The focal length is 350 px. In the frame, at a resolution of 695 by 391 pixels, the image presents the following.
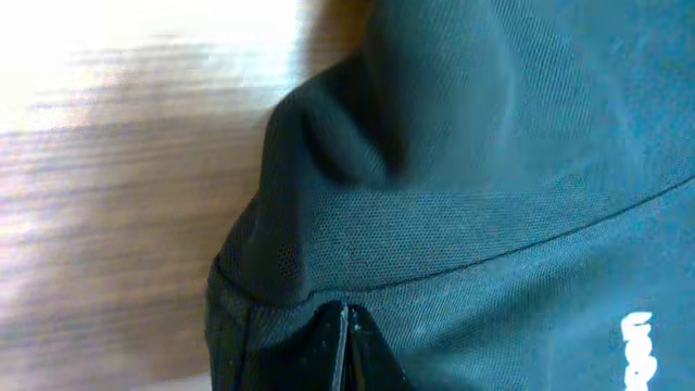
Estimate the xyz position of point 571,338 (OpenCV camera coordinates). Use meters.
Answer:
(0.078, 0.049, 0.121)

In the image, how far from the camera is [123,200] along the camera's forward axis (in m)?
0.083

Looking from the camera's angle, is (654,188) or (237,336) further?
(654,188)

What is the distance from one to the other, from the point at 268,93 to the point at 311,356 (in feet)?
0.200

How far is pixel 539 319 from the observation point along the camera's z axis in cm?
11.5

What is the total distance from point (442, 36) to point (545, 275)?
8.2 cm

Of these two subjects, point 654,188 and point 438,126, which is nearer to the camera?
point 438,126

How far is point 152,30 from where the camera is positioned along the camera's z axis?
8.1 cm

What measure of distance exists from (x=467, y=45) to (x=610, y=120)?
0.197ft

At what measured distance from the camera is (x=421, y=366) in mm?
106

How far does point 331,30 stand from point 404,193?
0.046 metres

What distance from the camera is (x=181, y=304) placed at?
3.46 inches

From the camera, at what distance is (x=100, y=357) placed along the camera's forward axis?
8.5 centimetres

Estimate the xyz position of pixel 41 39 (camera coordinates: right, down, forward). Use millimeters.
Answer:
(-67, -34, 76)

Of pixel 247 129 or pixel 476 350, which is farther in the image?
pixel 476 350

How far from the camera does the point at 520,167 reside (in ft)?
0.353

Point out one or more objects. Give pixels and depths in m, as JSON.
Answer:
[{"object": "fabric", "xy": [489, 163], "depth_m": 0.102}]

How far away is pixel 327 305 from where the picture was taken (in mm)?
90
